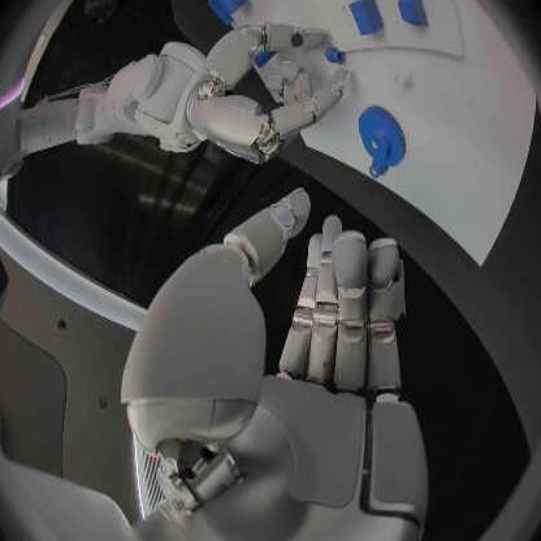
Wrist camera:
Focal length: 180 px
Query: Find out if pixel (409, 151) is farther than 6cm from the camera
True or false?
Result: true
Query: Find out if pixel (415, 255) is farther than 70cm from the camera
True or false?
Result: false
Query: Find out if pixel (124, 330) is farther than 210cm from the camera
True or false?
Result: false
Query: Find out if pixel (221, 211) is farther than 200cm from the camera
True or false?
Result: false
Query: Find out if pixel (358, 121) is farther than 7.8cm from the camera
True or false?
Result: true
